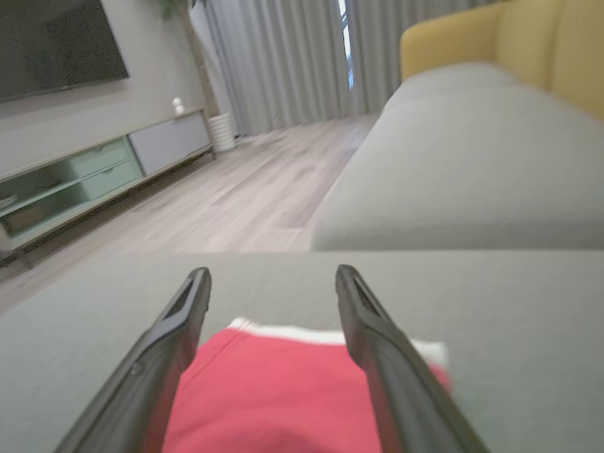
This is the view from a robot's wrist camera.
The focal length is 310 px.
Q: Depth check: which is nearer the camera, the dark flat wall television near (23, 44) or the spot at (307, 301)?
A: the spot at (307, 301)
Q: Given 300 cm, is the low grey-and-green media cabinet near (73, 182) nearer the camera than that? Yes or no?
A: yes
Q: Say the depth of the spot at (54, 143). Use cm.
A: approx. 194.8 cm
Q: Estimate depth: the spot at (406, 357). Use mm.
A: approx. 72 mm
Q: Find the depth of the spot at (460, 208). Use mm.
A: approx. 478 mm
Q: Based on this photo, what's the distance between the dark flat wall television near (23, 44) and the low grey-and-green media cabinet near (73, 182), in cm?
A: approx. 86.9 cm
